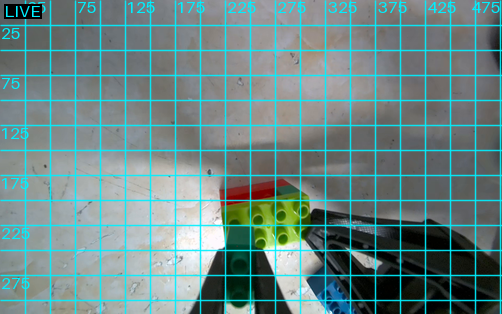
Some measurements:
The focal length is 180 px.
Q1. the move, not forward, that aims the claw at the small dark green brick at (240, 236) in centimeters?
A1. Left 0.1 cm / up 1.3 cm.

